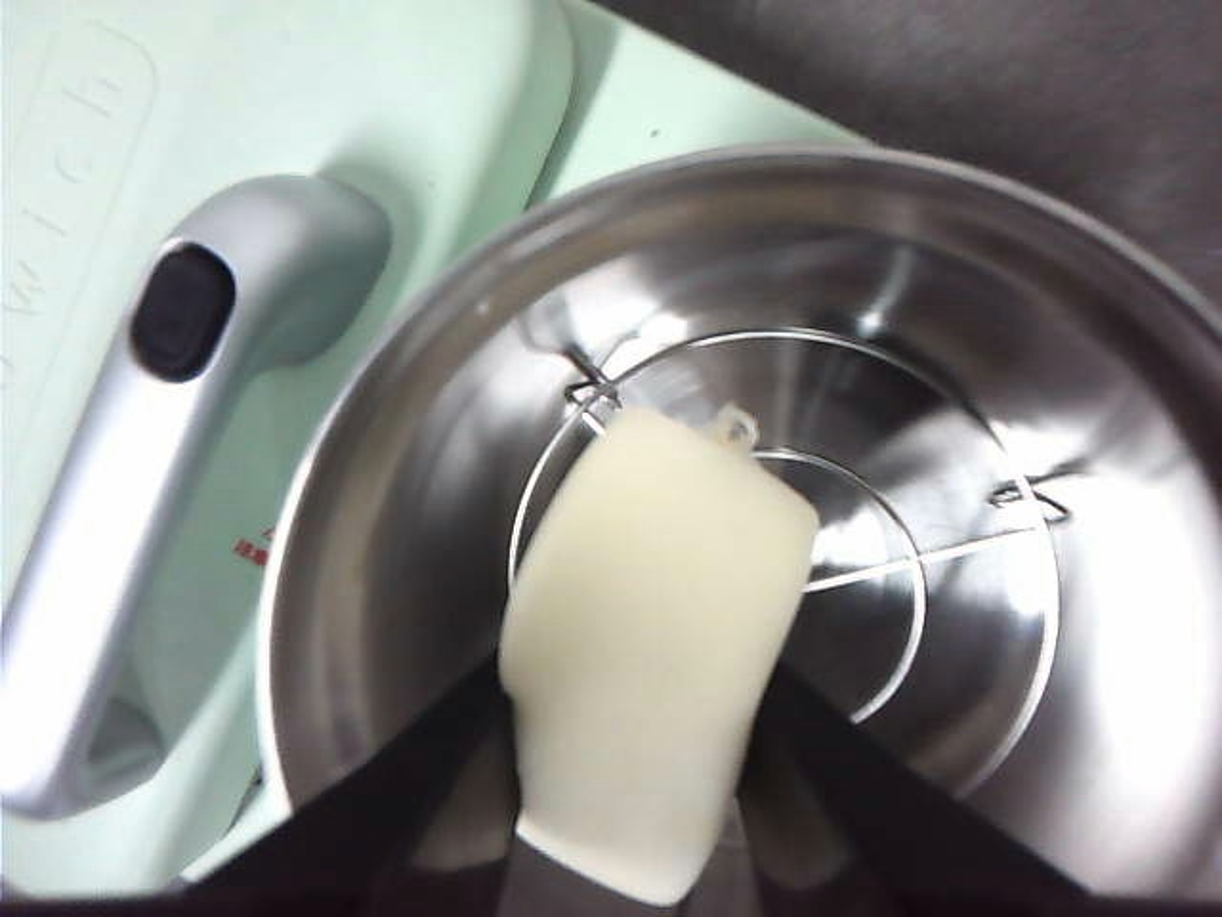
the smooth cream bun at (650,661) distance from viewpoint	10.1 cm
length (the smooth cream bun at (650,661))	5.6 cm
the smooth cream bun at (650,661) est. width	3.2 cm
